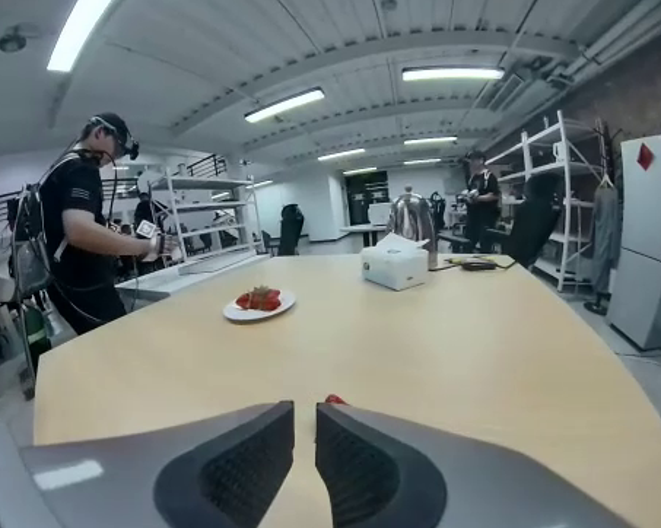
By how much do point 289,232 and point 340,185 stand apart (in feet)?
11.371

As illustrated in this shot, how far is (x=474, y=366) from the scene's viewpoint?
0.202 m

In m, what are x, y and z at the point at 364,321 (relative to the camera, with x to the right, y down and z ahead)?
(0.053, 0.089, 0.335)

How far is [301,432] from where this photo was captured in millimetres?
148

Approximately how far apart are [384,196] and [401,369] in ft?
17.732

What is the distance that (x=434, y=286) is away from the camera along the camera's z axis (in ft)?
1.489

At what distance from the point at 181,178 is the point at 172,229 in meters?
0.774

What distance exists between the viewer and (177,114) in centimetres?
256.0

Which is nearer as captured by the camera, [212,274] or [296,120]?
[212,274]

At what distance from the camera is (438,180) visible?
5.065 meters

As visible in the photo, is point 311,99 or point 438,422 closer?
point 438,422

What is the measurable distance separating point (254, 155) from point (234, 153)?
0.732 m

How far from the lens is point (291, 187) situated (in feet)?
17.948

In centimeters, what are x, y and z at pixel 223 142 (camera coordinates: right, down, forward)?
(-211.2, -257.2, 402.2)

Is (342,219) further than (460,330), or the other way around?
(342,219)

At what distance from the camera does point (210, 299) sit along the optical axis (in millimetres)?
527

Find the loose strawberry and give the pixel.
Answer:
[336,400]

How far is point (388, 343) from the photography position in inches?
10.59
